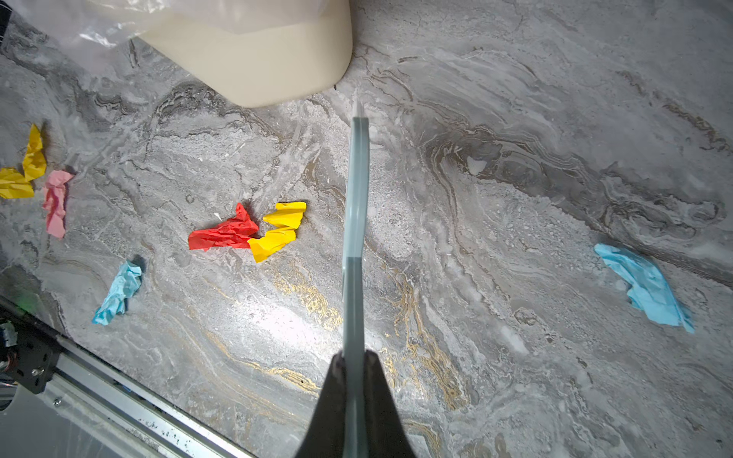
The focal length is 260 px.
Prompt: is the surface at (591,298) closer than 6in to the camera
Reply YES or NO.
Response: NO

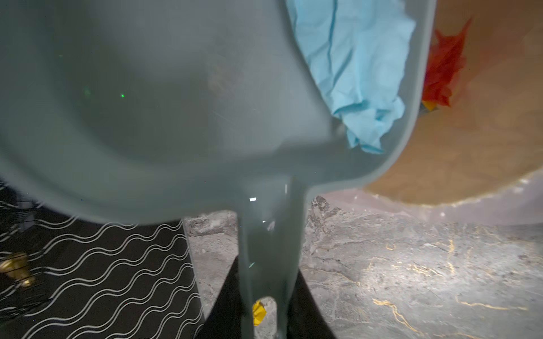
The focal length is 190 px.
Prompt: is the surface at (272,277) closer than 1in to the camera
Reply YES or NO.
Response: NO

